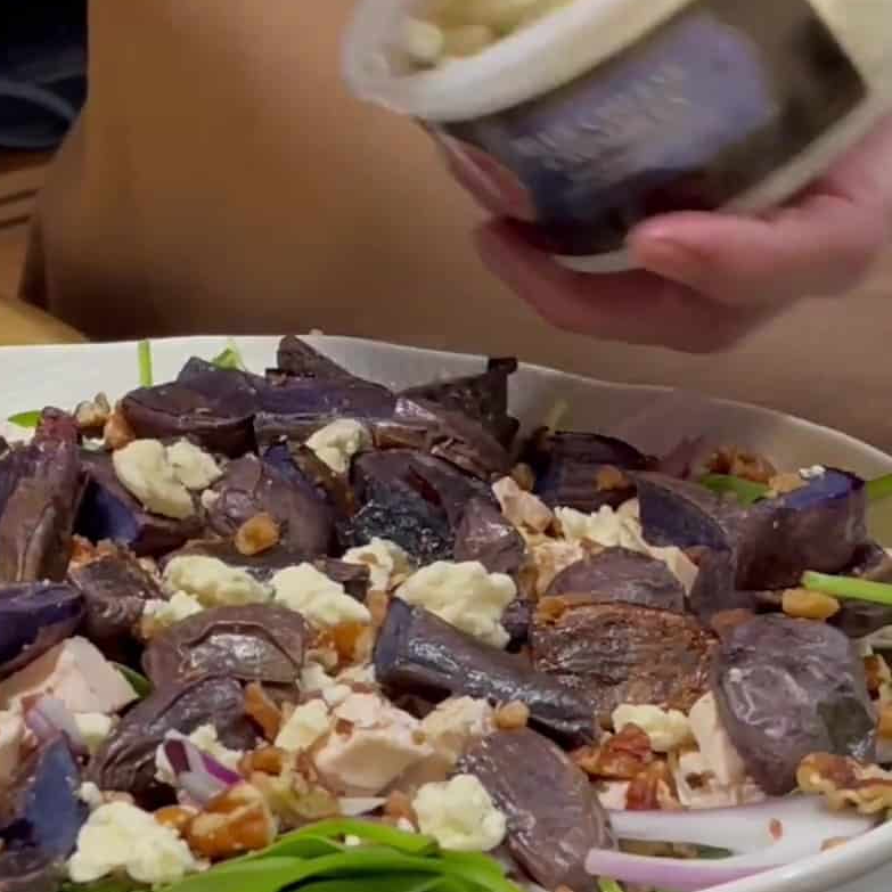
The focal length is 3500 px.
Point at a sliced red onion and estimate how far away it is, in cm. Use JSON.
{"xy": [696, 869], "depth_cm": 75.6}
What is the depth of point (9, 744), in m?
0.801
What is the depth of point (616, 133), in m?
0.815
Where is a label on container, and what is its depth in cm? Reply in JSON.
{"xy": [671, 115], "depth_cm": 80.9}
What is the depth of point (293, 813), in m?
0.782
